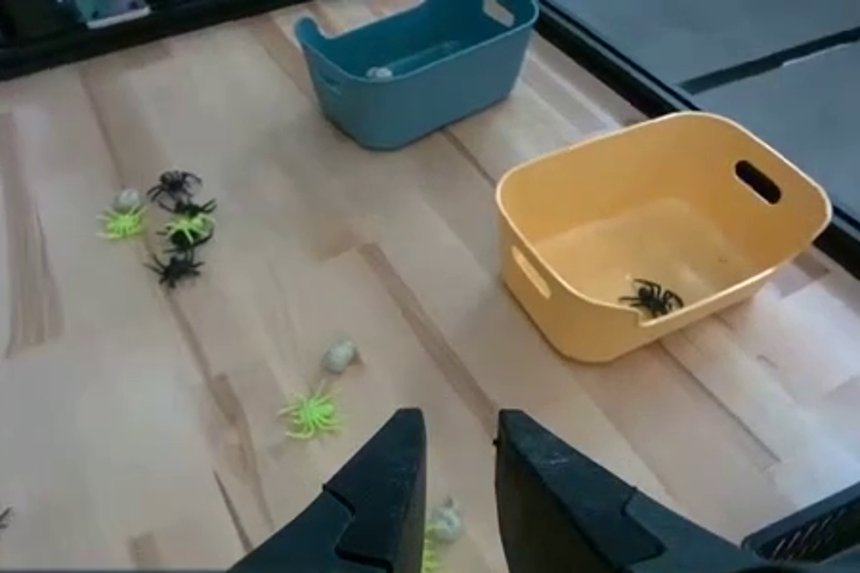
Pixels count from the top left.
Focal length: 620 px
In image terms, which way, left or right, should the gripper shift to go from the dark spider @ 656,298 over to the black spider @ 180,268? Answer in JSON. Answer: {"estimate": "left"}
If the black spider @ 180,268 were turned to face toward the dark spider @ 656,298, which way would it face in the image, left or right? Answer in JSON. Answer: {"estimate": "right"}
